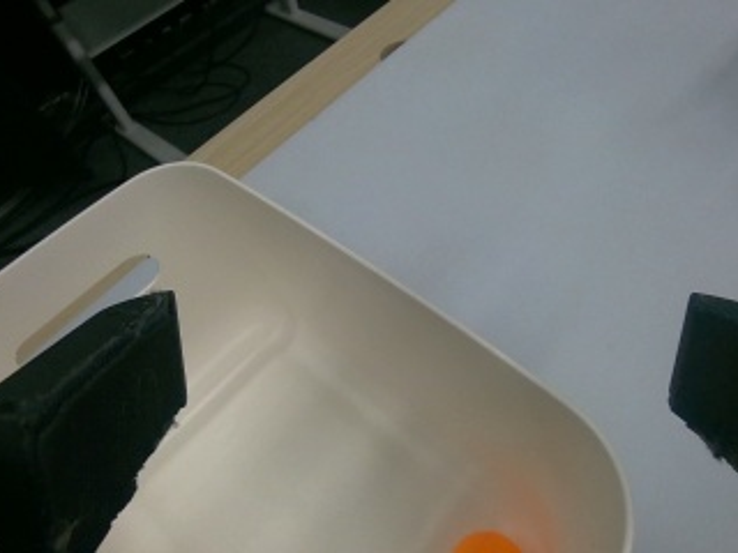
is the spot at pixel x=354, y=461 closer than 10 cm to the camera nope
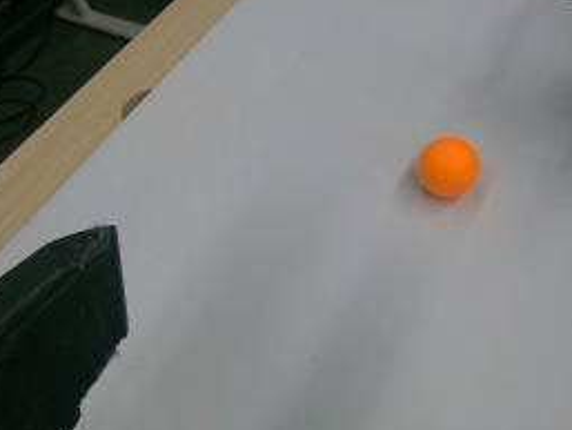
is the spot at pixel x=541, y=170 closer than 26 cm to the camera nope
